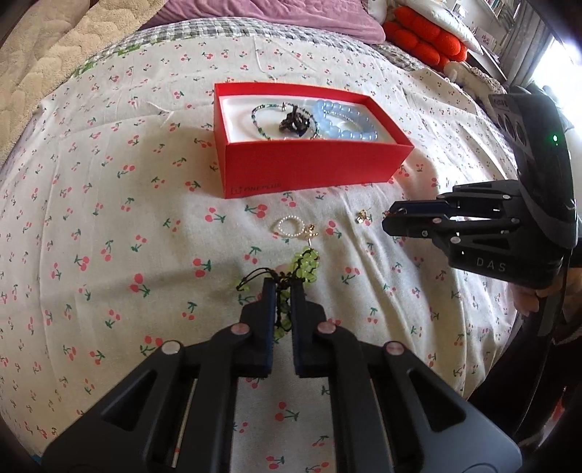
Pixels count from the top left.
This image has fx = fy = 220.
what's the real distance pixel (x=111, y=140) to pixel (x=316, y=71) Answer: Estimated: 34.3 centimeters.
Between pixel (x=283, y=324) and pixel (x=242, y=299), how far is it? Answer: My estimate is 3.9 centimeters.
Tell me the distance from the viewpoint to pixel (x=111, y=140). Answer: The depth is 17.1 centimeters.
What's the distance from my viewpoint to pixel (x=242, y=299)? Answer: Maybe 14.0 centimeters.
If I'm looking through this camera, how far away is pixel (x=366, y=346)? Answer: Roughly 7.0 centimeters from the viewpoint.
